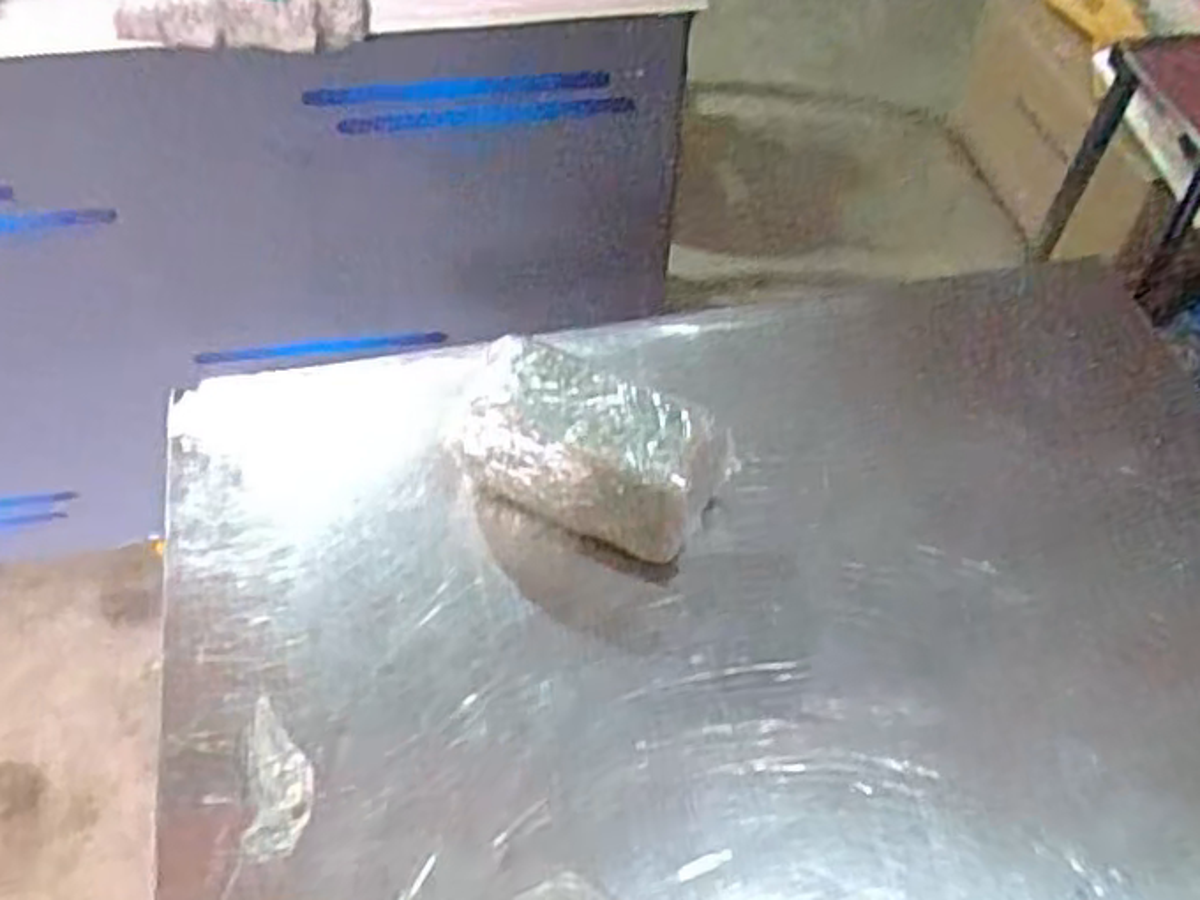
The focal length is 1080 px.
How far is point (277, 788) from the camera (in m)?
0.606
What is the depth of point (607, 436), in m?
0.660
